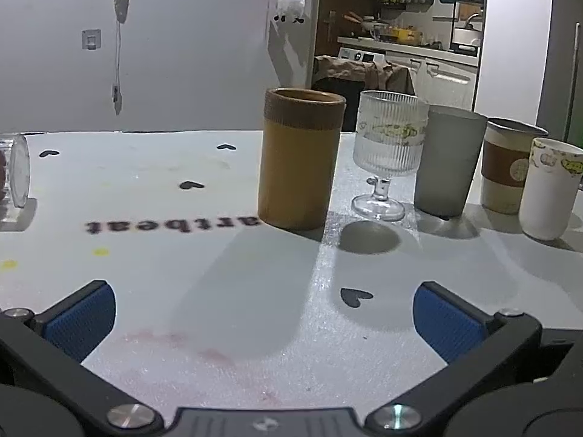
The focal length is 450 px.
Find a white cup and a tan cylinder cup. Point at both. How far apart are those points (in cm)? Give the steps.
White cup: pixel (553, 189), depth: about 39.2 cm
Tan cylinder cup: pixel (302, 159), depth: about 39.0 cm
Gap across the image: about 26.3 cm
Depth gap = 39.2 - 39.0 = 0.2 cm
Total distance = sqrt(gap across the image^2 + depth gap^2) = sqrt(26.3^2 + 0.2^2) = 26.3 cm
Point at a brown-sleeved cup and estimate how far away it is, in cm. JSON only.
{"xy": [508, 165], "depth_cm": 46.4}
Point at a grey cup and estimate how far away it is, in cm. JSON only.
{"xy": [450, 162], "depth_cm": 44.8}
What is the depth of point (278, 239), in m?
0.389
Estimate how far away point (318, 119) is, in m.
0.378
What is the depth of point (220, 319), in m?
0.273
